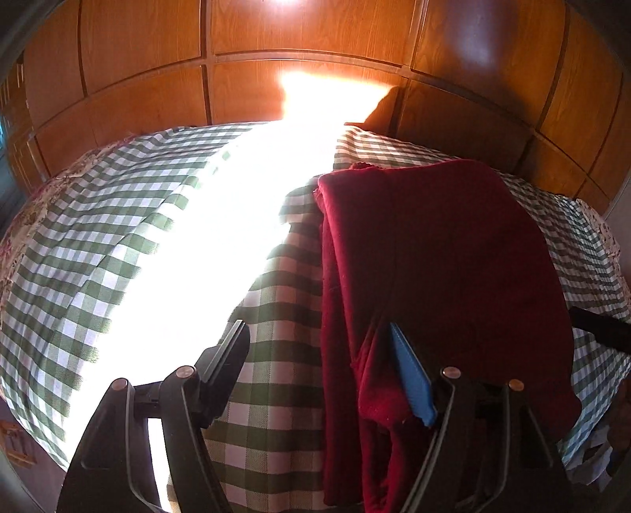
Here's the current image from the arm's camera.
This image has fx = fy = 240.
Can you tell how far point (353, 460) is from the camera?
0.081 m

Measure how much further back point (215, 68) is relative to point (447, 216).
0.213 m

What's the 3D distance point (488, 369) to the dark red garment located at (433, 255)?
0.074 m

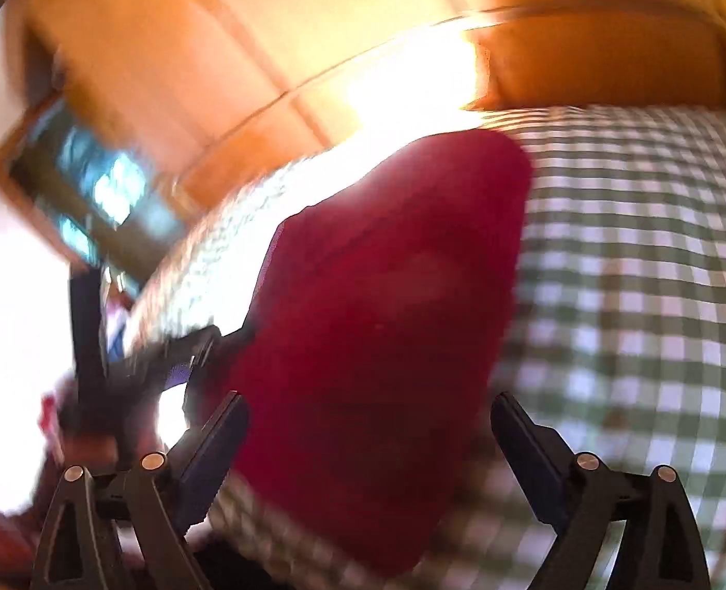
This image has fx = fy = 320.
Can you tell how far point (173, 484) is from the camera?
0.061 m

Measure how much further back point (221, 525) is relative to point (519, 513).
0.087 m

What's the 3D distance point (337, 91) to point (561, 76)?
0.413 m

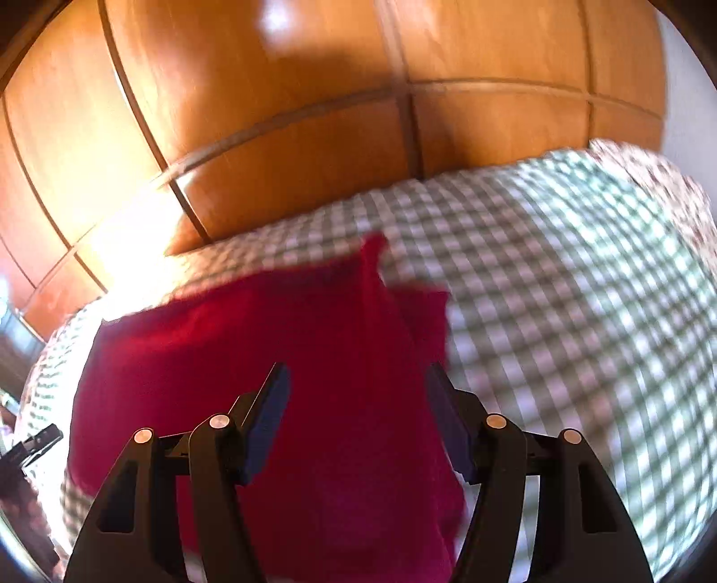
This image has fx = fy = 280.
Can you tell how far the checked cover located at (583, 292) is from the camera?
0.204 m

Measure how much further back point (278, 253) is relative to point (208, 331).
0.064 m

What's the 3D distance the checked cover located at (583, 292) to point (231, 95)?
0.505 m

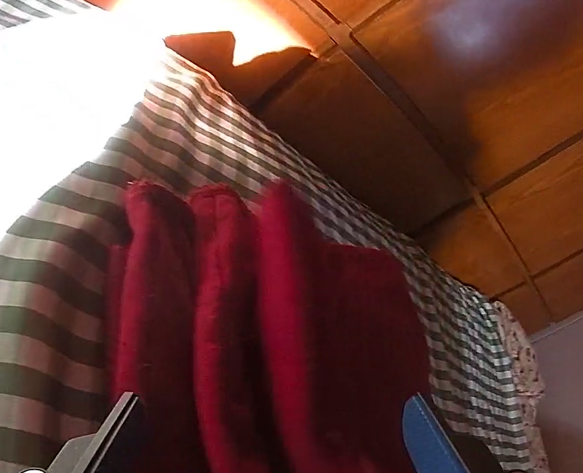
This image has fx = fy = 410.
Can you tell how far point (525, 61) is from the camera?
0.533 m

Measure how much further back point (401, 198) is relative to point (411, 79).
0.158 m

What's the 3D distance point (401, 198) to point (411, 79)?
0.233 m

